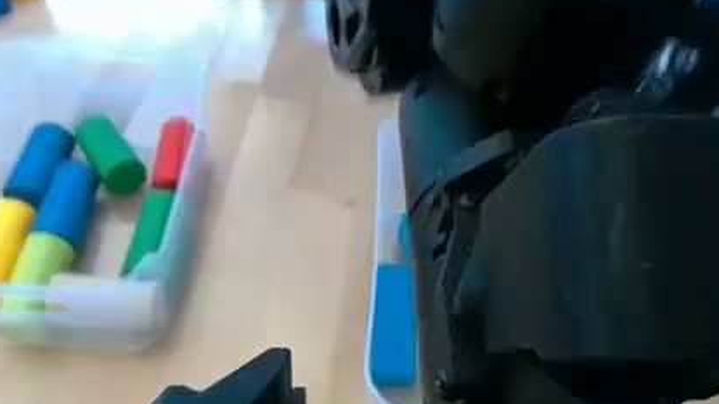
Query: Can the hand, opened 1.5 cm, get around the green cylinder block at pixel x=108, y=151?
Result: No.
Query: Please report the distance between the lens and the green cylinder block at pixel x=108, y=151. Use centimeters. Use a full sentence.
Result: Measured from the camera, the green cylinder block at pixel x=108, y=151 is 40.8 cm away.
